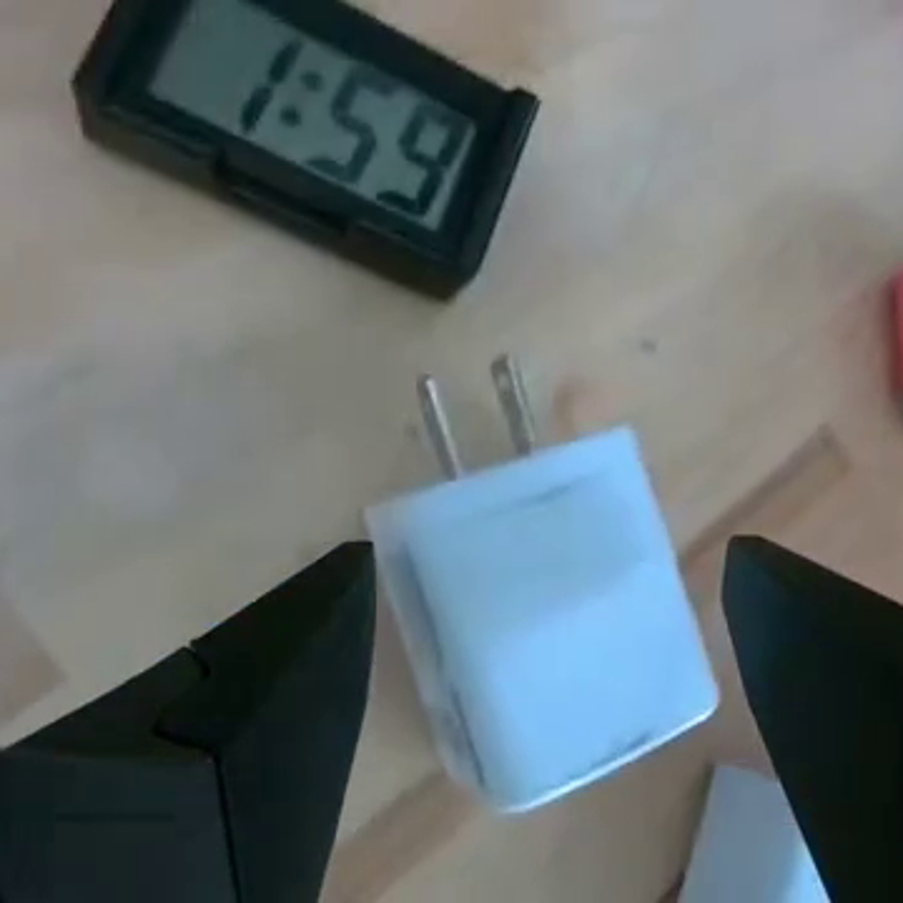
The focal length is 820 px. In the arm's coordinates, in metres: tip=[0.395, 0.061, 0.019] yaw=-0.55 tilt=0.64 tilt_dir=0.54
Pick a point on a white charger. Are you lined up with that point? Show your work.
White charger: at (543, 610)
Where the gripper would land if it went straight down: (566, 590)
Gap right in the picture ≈ -0.003 m
Gap up in the picture ≈ -0.002 m
Picture right, in the arm's axes = (cos(yaw), sin(yaw)) = (cos(-0.55), sin(-0.55)) = (0.853, -0.523)
Picture up, in the arm's axes = (-sin(yaw), cos(yaw)) = (0.523, 0.853)
Move = gap right × picture right + gap up × picture up = -0.003 × (0.853, -0.523) + (-0.002) × (0.523, 0.853) = (-0.004, 0.000) m
Goal = tip + move = (0.395, 0.061) + (-0.004, 0.000) = (0.391, 0.061) m
Length of the move = √((-0.004)² + 0.000²) = 0.004 m
Lined up (within 0.02 m)? 0.004 < 0.02, so yes
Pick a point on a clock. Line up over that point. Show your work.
Clock: at (304, 139)
Where the gripper would land if it went straight down: (566, 590)
Gap right in the picture ≈ -0.038 m
Gap up in the picture ≈ 0.067 m
Picture right, in the arm's axes = (cos(yaw), sin(yaw)) = (cos(-0.55), sin(-0.55)) = (0.853, -0.523)
Picture up, in the arm's axes = (-sin(yaw), cos(yaw)) = (0.523, 0.853)
Move = gap right × picture right + gap up × picture up = -0.038 × (0.853, -0.523) + 0.067 × (0.523, 0.853) = (0.003, 0.077) m
Goal = tip + move = (0.395, 0.061) + (0.003, 0.077) = (0.398, 0.138) m
Length of the move = √(0.003² + 0.077²) = 0.077 m
Lined up to begin with (within 0.02 m)? 0.077 ≥ 0.02, so no
